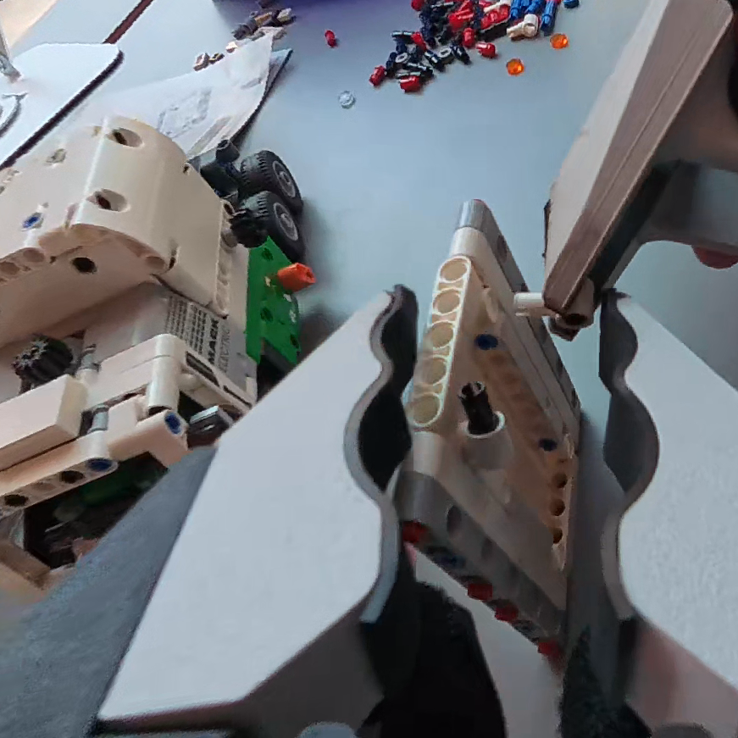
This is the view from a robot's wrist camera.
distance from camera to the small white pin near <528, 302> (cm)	13.3
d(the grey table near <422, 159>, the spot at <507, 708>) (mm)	238
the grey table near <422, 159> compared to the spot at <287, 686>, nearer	spot at <287, 686>
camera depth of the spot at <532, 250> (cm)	25.2
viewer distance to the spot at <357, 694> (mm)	72
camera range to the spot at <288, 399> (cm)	10.8
